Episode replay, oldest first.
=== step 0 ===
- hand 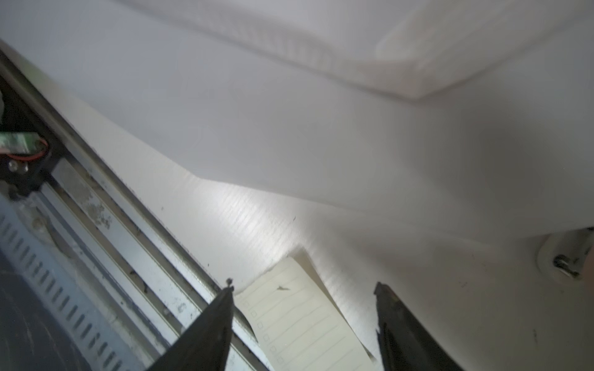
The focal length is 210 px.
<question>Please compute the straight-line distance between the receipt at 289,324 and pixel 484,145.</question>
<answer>20.6 centimeters</answer>
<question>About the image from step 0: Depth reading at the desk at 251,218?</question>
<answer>18.4 centimeters</answer>
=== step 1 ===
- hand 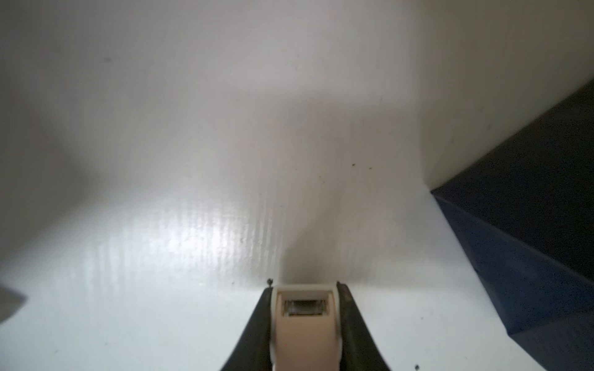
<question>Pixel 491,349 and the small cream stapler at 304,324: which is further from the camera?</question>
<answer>pixel 491,349</answer>
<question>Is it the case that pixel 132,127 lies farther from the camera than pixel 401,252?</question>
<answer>nope</answer>
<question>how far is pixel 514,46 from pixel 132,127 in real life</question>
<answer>17.1 centimeters</answer>
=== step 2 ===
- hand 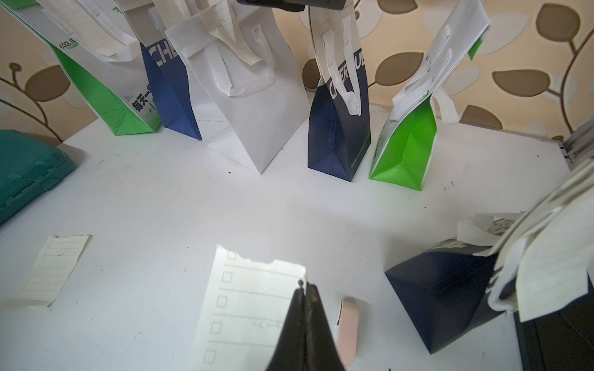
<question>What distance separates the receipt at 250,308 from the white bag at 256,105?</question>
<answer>36.6 centimeters</answer>
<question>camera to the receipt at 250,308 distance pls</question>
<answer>11.8 centimeters</answer>
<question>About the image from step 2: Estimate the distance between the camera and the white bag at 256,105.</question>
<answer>41.3 centimeters</answer>
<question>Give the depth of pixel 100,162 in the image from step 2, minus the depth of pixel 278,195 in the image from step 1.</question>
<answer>38.2 centimeters</answer>
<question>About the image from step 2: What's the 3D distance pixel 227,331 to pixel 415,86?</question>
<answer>34.7 centimeters</answer>
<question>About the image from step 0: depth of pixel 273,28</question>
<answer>19.0 centimeters</answer>
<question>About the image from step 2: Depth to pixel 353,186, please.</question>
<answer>42.3 centimeters</answer>
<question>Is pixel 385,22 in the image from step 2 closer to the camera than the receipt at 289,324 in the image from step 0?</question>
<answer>nope</answer>
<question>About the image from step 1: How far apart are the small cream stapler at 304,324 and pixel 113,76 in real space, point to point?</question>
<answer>11.2 centimeters</answer>
